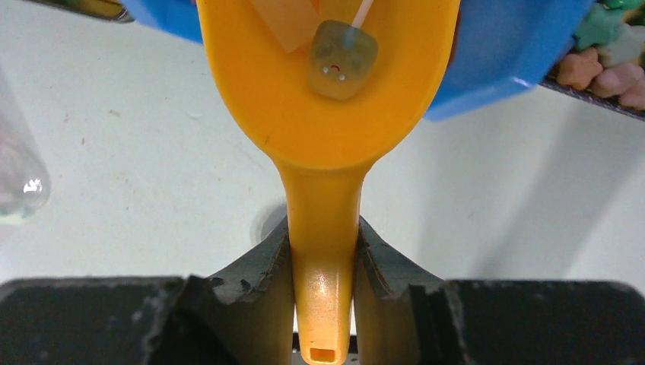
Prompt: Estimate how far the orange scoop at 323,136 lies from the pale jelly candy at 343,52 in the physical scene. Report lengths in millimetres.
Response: 23 mm.

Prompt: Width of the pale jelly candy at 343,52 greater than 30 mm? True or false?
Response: False.

